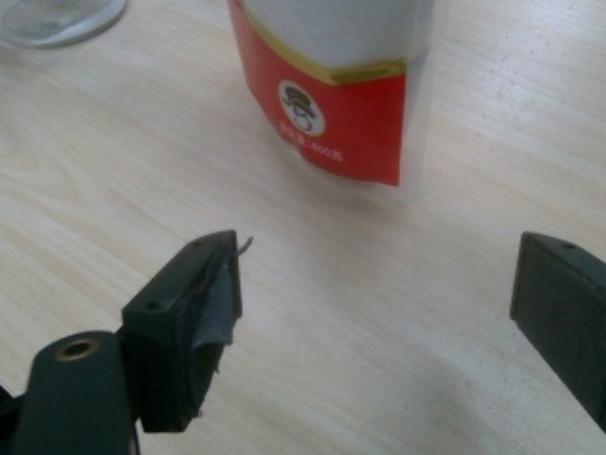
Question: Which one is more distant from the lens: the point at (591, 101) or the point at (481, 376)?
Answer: The point at (591, 101)

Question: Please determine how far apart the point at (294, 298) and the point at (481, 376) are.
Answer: 0.069m

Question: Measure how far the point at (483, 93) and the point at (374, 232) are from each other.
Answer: 0.100m

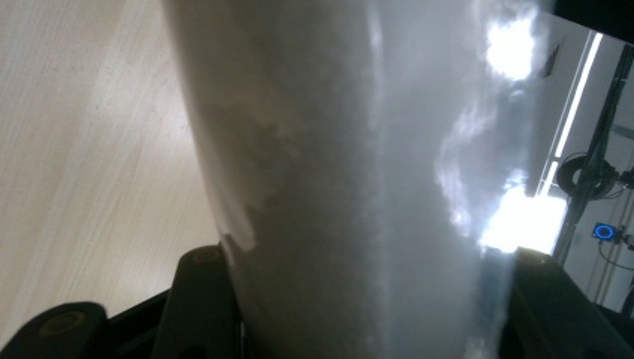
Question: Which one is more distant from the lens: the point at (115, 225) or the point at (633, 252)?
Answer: The point at (633, 252)

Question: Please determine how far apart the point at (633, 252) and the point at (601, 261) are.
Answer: 0.074m

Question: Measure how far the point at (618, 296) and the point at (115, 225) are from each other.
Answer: 1.065m

